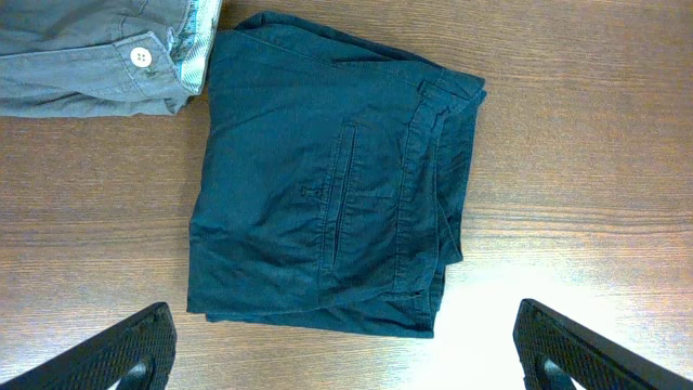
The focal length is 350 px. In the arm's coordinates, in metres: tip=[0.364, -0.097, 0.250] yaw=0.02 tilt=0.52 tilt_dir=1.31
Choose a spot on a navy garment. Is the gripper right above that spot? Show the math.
Navy garment: at (328, 215)
Spot straight below the gripper: (306, 243)
Gap right in the picture ≈ 0.020 m
Gap up in the picture ≈ 0.026 m
Picture right, in the arm's axes = (cos(yaw), sin(yaw)) = (cos(0.02), sin(0.02)) = (1.000, 0.020)
Picture up, in the arm's axes = (-sin(yaw), cos(yaw)) = (-0.020, 1.000)
Move = gap right * picture right + gap up * picture up = 0.020 * (1.000, 0.020) + 0.026 * (-0.020, 1.000) = (0.019, 0.026) m
Goal = tip + move = (0.364, -0.097) + (0.019, 0.026) = (0.383, -0.071) m
Length of the move = sqrt(0.019^2 + 0.026^2) = 0.032 m
Lined up (within 0.02 m)? 0.032 >= 0.02, so no
